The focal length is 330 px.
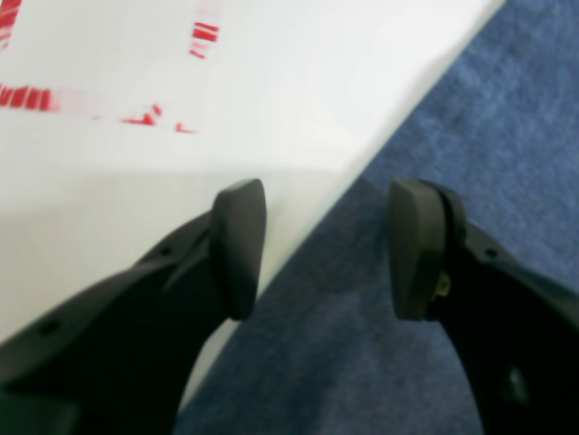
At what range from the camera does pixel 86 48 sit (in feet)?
0.427

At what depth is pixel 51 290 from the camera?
0.122m

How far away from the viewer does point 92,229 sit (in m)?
0.123

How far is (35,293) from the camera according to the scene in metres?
0.122

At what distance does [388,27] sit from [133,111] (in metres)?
0.104

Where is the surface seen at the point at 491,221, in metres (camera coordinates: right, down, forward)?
(0.080, 0.002, 0.120)

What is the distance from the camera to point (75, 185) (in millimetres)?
125

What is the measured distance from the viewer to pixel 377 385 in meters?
0.115

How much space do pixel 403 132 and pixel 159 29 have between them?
0.100 metres

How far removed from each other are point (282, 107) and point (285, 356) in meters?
0.091

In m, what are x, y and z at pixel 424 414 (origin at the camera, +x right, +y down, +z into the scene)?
(0.050, 0.073, 0.115)

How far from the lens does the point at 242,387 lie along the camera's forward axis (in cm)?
11.5

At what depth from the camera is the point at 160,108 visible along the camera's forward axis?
12.7 cm

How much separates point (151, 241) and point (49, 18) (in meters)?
0.091

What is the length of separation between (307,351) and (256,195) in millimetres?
58

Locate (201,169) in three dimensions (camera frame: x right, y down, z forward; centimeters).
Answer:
(-3.1, -1.7, 12.4)

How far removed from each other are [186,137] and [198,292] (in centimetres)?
6.4

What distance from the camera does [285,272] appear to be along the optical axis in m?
0.118
